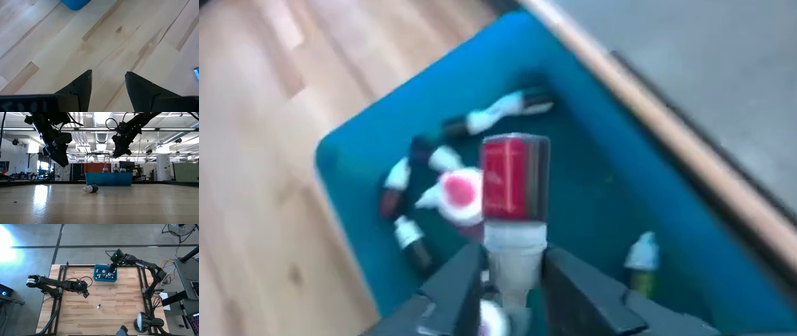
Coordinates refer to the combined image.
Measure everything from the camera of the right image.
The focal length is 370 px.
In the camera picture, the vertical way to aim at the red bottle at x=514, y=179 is up.
